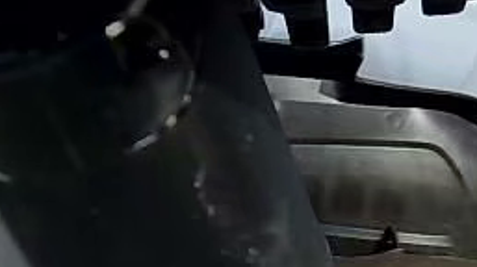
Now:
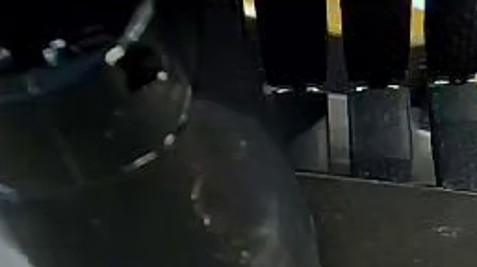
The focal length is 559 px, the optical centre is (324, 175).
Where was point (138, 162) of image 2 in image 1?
on the gripper
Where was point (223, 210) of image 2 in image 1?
on the gripper
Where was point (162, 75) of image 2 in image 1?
on the gripper
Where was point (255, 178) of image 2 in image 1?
on the gripper
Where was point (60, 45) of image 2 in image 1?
on the gripper
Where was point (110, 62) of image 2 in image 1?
on the gripper
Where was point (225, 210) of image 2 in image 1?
on the gripper
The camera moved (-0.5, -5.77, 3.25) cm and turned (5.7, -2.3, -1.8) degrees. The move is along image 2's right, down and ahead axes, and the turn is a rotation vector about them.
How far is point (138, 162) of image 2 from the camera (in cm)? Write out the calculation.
In image 1: it moves with the camera, so can't triangulate
Depth by eye ≈ 5.5 cm
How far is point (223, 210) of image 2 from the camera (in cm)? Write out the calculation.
In image 1: it moves with the camera, so can't triangulate
Depth by eye ≈ 6.1 cm
